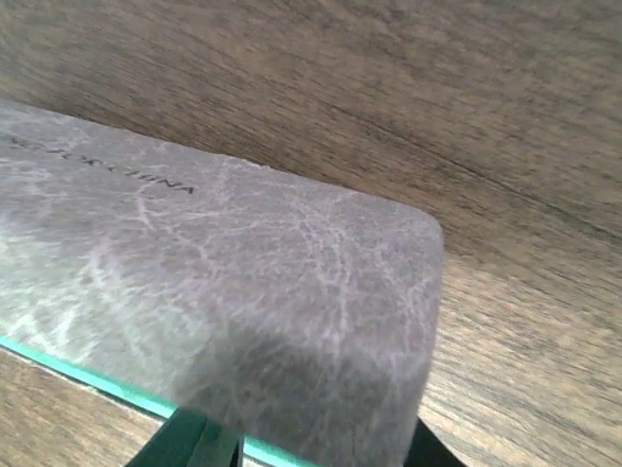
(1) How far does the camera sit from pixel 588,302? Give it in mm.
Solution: The depth is 122 mm.
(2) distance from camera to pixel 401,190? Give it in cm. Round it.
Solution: It's 13 cm away.
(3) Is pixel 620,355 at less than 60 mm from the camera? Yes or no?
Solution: no
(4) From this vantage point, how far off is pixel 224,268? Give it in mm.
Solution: Around 60 mm.
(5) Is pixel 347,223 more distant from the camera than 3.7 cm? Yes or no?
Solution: yes
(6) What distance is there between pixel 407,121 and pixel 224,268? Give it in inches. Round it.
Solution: They're about 3 in apart.
